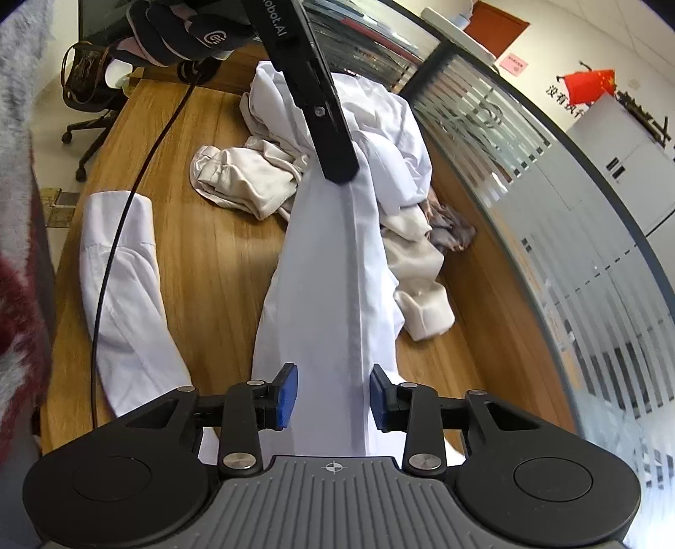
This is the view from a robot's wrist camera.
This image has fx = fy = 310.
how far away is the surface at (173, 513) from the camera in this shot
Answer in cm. 4 centimetres.
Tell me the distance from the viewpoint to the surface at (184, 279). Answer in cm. 31 centimetres.
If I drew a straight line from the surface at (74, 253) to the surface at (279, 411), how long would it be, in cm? 30 centimetres.
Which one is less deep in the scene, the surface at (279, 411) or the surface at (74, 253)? The surface at (279, 411).
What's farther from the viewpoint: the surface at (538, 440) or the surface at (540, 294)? The surface at (540, 294).
